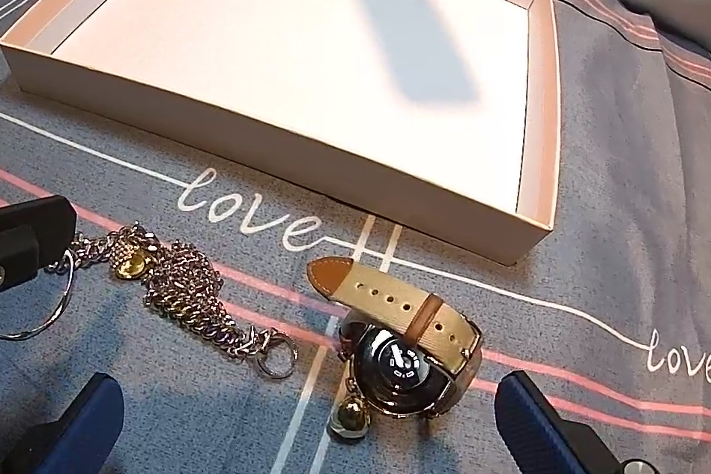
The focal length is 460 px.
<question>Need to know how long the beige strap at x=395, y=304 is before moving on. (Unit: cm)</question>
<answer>5.9 centimetres.</answer>
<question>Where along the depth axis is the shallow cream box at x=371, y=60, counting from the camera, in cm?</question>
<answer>25.2 centimetres.</answer>
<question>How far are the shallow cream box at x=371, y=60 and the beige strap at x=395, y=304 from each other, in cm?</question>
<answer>17.0 centimetres.</answer>
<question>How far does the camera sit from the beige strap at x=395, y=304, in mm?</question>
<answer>137 millimetres.</answer>
